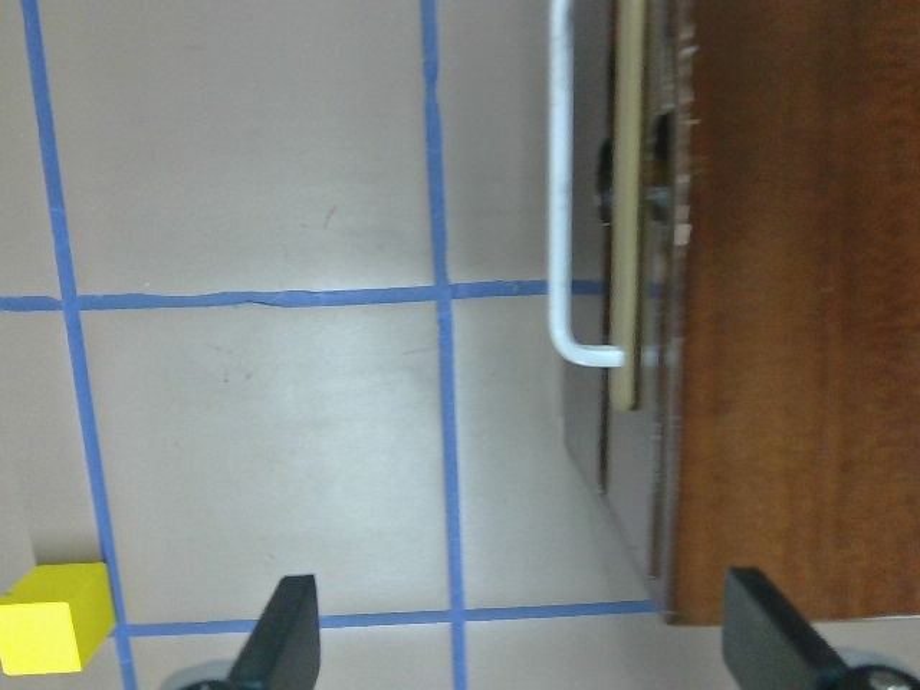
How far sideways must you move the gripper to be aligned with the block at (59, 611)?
27.1 cm left
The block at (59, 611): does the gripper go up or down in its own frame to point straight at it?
down
